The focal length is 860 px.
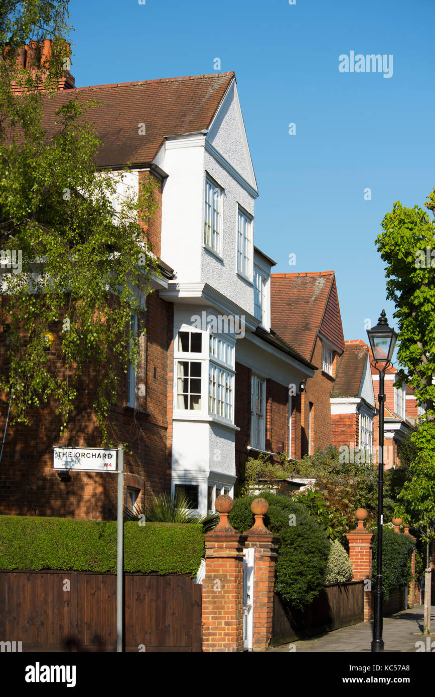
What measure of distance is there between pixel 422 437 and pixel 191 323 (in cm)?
534

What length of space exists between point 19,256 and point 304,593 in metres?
7.56

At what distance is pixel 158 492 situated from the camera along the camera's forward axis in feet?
56.4

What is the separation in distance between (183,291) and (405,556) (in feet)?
35.9

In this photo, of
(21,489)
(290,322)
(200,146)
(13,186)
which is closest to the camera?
(13,186)

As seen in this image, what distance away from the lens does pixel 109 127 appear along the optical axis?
19.7 meters

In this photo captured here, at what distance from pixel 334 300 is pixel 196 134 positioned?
16.9 metres

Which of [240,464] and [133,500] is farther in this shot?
[240,464]

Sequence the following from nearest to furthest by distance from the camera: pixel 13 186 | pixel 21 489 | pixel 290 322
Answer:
pixel 13 186
pixel 21 489
pixel 290 322

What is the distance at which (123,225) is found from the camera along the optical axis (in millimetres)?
12945

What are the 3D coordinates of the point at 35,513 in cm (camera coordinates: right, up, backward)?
(-321, -292, -1519)

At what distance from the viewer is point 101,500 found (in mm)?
14898

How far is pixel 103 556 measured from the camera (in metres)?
12.4

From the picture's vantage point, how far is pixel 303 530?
15062mm

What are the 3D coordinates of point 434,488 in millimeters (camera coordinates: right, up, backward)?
(4252, -2751, -16844)

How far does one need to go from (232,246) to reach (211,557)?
9.70 metres

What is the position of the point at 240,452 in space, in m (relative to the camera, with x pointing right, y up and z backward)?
(0.59, -2.64, -21.86)

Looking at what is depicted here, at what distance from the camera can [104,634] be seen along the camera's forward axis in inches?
493

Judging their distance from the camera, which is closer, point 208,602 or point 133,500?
point 208,602

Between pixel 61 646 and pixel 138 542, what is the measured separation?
1867mm

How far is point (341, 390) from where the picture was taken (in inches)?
1324

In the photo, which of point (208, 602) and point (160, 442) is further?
point (160, 442)

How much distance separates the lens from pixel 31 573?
12562 mm
